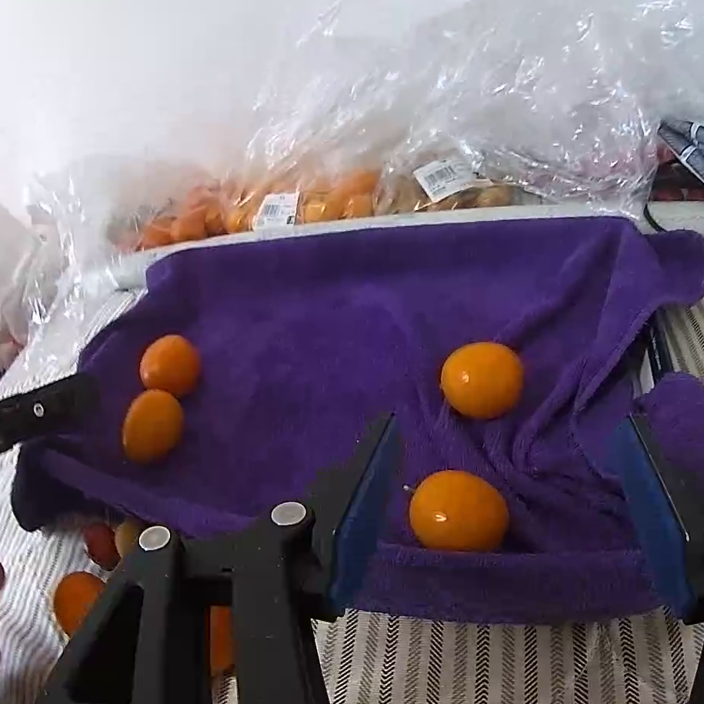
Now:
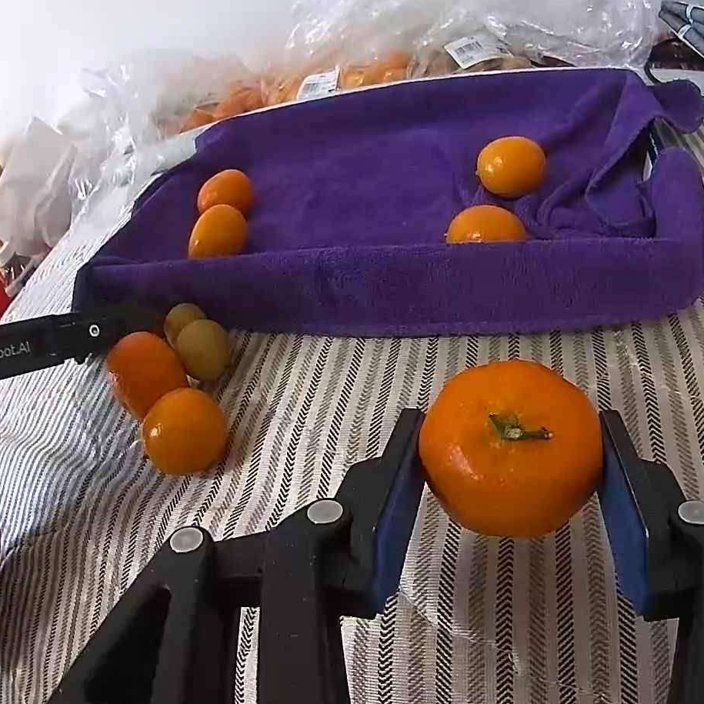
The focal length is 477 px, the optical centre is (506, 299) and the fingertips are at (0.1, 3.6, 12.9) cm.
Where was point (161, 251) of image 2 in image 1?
[102, 428]
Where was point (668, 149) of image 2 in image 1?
[674, 371]
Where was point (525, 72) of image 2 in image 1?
[503, 218]
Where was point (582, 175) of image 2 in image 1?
[568, 386]
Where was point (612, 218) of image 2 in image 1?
[602, 465]
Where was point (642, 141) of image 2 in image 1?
[641, 342]
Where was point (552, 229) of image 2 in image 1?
[530, 477]
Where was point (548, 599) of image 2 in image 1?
out of view
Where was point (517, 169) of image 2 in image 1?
[488, 388]
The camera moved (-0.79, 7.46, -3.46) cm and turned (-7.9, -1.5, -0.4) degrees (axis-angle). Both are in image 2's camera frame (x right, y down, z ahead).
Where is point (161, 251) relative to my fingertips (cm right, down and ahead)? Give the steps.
Match in image 1: (102, 428)
Lens distortion: too large to triangulate
Estimated depth ≈ 24.6 cm
Right of the camera ≈ -22.2 cm
Down from the camera ≈ -3.1 cm
Offset = (right, down, depth) - fingertips = (-22.2, -3.1, 24.6) - (0.1, 3.6, 12.9) = (-22.3, -6.7, 11.7) cm
Between the fingers? no
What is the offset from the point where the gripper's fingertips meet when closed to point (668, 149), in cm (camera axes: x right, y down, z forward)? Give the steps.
Match in image 1: (674, 371)
Lens distortion: too large to triangulate
Estimated depth ≈ 20.3 cm
Right of the camera ≈ 7.5 cm
Down from the camera ≈ -6.9 cm
Offset = (right, down, depth) - fingertips = (7.5, -6.9, 20.3) - (0.1, 3.6, 12.9) = (7.4, -10.5, 7.4) cm
Between the fingers? no
